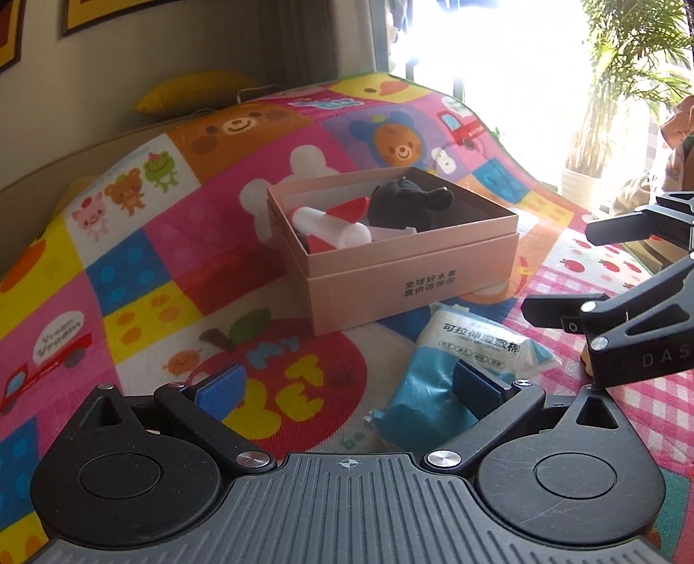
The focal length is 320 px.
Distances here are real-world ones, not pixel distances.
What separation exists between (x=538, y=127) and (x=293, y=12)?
1722 mm

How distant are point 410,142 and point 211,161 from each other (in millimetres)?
306

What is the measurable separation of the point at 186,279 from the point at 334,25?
2.150 feet

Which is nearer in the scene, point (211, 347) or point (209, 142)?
point (211, 347)

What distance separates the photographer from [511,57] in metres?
1.594

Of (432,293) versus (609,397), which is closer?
(609,397)

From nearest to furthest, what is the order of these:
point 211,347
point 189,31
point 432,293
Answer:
1. point 211,347
2. point 432,293
3. point 189,31

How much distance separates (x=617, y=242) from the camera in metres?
0.165

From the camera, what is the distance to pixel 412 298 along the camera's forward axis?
256 mm

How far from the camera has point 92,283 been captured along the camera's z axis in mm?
309

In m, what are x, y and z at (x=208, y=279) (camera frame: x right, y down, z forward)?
(-0.149, -0.008, 0.327)

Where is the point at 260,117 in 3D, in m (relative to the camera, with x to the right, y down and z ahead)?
(-0.133, -0.259, 0.437)

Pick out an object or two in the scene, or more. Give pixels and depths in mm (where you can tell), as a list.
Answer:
- pink cardboard box [412,278]: 245 mm
- potted palm [616,87]
- colourful play mat [130,260]: 335 mm
- black plush toy [412,202]: 300 mm

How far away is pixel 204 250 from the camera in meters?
0.365

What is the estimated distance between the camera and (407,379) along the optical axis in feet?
0.484

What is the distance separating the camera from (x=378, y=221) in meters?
0.329

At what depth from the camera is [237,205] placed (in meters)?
0.390

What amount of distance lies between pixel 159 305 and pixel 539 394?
1.064ft
